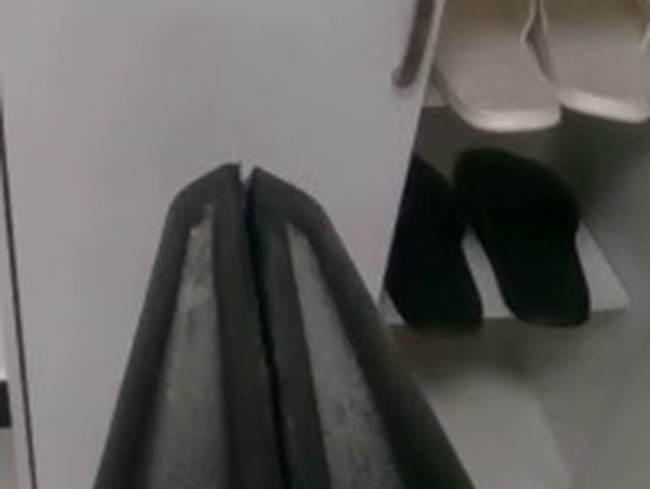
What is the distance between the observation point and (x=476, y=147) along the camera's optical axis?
1009mm

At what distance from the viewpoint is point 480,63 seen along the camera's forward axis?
2.385 ft

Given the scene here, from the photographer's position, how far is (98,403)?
0.73m

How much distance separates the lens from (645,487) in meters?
0.93

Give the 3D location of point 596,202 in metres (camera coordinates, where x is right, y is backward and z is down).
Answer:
(0.225, -0.954, -0.036)

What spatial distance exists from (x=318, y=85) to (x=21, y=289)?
0.719ft

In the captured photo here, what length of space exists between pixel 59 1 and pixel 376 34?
6.85 inches

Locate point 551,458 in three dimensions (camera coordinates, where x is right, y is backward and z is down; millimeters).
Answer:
(208, -1053, 202)

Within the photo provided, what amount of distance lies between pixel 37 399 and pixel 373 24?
34.1 cm

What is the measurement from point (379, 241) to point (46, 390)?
24.8cm

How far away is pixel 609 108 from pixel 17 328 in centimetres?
39.8

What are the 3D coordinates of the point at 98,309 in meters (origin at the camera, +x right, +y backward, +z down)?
(-0.148, -0.673, 0.041)

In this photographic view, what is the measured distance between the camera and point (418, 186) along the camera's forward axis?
955 millimetres

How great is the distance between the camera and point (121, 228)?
63.3 centimetres

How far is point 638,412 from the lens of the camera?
35.87 inches

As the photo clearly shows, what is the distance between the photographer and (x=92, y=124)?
57.6cm

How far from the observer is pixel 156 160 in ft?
1.99
